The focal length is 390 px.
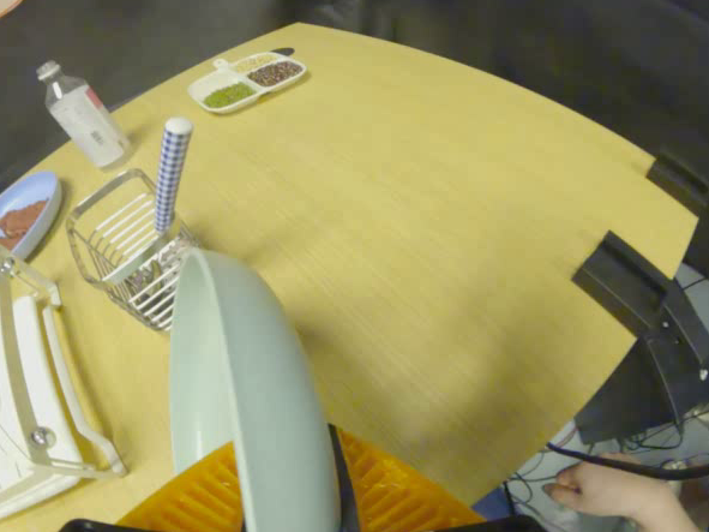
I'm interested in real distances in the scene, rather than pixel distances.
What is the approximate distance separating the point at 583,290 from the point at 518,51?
74.7 centimetres

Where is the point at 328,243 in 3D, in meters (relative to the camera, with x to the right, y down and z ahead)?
(-0.021, -0.021, 0.317)

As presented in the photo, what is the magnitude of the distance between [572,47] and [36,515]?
1.140 metres

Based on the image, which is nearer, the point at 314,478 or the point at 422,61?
the point at 314,478

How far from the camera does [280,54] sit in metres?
0.526

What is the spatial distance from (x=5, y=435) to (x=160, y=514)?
0.321m

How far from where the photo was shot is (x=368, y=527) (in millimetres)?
71

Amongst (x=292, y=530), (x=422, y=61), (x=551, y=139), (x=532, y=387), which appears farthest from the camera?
(x=422, y=61)

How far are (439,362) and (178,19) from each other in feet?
2.774

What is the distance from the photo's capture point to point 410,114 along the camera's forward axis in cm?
41.0

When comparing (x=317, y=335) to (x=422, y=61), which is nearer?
(x=317, y=335)

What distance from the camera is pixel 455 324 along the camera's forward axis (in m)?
0.258

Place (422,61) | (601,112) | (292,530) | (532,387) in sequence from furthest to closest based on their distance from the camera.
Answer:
(601,112)
(422,61)
(532,387)
(292,530)

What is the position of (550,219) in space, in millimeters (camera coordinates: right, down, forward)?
(165, -46, 299)

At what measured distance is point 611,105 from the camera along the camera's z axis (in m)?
0.625

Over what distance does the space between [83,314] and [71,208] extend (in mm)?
200

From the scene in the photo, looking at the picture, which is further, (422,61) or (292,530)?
(422,61)

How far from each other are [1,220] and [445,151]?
60.9cm

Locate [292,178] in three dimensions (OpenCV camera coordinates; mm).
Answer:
(-59, -98, 369)

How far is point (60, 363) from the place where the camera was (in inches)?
9.86

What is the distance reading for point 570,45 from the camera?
23.15 inches

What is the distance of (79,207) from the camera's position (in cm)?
23.7

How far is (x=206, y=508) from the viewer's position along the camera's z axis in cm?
7.4
